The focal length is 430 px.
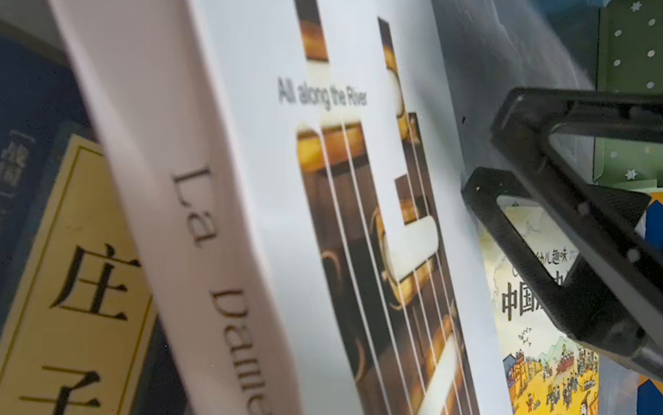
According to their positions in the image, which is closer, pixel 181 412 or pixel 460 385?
pixel 181 412

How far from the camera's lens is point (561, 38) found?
0.370 metres

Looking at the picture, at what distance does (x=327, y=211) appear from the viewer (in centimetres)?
8.2

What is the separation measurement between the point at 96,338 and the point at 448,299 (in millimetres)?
116

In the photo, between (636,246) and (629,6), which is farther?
(629,6)

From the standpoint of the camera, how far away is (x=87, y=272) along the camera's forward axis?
114 millimetres

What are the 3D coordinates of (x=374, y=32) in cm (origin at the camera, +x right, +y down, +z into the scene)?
(1.4, -5.0, 14.2)

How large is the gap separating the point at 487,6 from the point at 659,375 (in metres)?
0.233

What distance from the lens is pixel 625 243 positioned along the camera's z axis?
0.330ft

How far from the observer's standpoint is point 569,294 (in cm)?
17.9

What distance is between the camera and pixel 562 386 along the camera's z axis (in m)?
0.312

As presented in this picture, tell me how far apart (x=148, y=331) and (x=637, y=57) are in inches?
19.01

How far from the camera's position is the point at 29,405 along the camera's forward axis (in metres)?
0.104

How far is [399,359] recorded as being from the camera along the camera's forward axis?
0.103m

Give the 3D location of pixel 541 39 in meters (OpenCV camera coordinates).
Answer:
(0.167, -0.122, 0.341)

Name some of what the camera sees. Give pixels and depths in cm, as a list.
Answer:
- yellow picture book (550, 388): 30.0 cm

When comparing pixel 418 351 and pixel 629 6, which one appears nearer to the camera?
pixel 418 351
